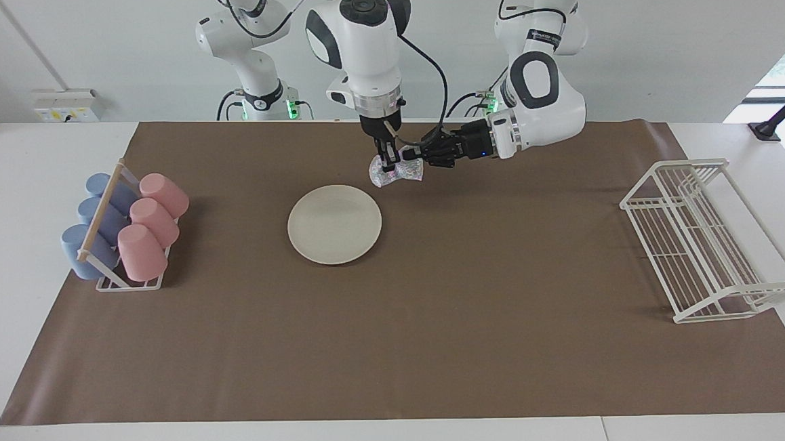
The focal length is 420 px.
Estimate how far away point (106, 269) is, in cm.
86.4
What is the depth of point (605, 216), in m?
1.060
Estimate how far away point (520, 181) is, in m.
1.122
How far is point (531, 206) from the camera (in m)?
1.074
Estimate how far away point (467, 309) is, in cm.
91.5
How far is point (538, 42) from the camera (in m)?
0.877
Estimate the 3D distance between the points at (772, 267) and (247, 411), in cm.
122.4
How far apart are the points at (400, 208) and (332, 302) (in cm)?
29.8
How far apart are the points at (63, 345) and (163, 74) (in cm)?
132.9
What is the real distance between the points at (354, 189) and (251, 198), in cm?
26.6
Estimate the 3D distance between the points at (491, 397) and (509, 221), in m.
0.422
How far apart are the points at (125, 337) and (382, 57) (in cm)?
77.4
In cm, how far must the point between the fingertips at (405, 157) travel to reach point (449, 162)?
9.6
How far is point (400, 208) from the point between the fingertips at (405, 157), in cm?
23.3
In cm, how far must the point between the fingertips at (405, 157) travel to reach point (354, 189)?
25.3
